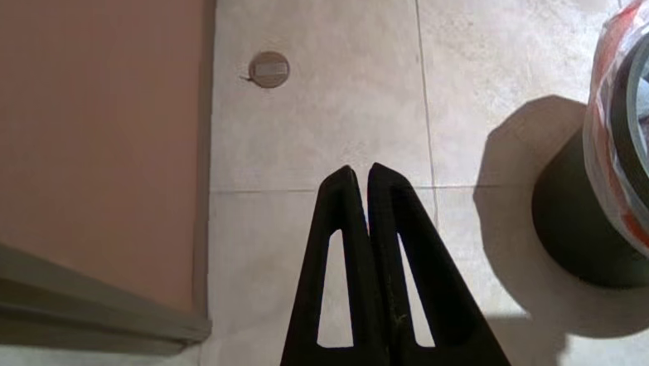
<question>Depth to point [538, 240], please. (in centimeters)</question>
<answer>70.8</answer>
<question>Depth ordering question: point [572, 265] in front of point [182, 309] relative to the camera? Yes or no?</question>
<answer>no</answer>
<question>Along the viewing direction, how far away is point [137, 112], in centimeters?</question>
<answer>42.5</answer>
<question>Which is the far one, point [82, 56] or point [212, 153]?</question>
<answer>point [212, 153]</answer>
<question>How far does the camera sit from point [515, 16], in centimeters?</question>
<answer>82.1</answer>
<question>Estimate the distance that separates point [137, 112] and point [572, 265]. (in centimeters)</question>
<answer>54.0</answer>
